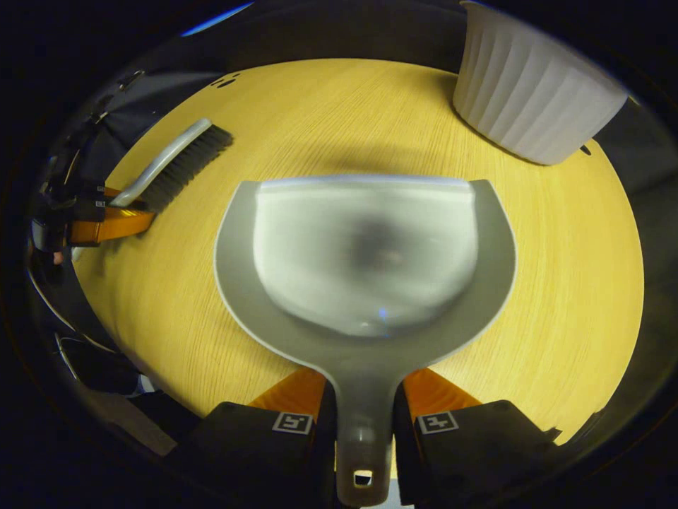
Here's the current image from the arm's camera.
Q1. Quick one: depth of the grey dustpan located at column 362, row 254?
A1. 17.3 centimetres

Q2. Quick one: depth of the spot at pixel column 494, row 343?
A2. 13.7 centimetres

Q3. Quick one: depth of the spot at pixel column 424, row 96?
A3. 23.2 centimetres

